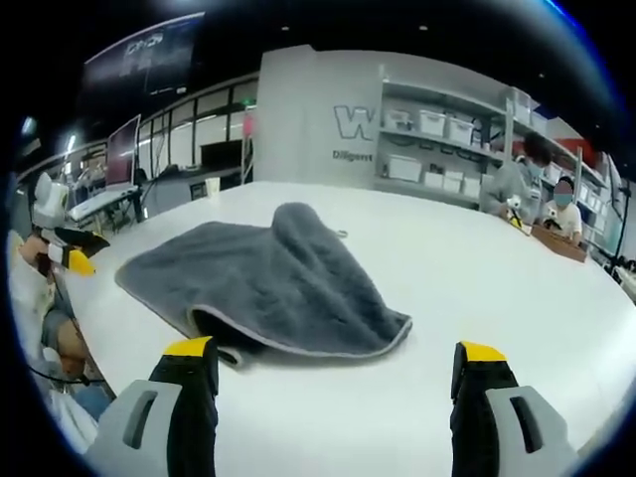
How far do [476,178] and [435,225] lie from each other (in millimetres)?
2152

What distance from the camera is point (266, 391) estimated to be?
5.97 inches

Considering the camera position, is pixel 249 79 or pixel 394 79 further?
pixel 249 79

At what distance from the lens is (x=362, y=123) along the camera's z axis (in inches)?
92.28

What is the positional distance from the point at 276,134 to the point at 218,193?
6.925ft

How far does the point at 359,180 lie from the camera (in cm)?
265.3

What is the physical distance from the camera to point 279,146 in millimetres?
2542

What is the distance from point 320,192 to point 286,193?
15.7 cm

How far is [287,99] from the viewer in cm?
225.8

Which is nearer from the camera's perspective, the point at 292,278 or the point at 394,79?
the point at 292,278

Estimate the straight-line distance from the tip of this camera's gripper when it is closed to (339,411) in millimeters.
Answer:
85

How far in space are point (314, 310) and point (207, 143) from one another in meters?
4.338

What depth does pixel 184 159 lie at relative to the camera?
11.198 ft

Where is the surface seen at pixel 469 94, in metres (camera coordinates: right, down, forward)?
(1.849, -2.026, 1.753)

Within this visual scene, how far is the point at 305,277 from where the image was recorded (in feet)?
0.922

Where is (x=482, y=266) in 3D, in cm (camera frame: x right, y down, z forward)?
(34.8, 4.3, 38.7)

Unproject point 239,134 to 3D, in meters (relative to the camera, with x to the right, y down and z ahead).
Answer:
(-1.577, -1.988, 3.068)

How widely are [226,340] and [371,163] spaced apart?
269.7 centimetres

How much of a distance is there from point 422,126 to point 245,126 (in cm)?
212.9

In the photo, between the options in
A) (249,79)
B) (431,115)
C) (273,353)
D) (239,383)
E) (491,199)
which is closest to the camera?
(239,383)

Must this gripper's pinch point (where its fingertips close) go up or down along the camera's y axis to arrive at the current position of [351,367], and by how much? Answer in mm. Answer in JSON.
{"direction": "down", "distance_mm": 64}

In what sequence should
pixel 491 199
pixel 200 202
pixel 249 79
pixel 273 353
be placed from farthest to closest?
pixel 249 79, pixel 491 199, pixel 200 202, pixel 273 353

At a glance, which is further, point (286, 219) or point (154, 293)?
point (286, 219)

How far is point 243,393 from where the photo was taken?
14.5cm

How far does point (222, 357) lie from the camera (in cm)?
17.0

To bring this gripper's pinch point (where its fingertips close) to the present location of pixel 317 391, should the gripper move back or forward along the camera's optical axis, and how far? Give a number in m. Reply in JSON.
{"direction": "forward", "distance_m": 0.030}

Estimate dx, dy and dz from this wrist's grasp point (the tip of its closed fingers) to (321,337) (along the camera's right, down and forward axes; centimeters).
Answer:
(-2.0, 3.6, 7.4)
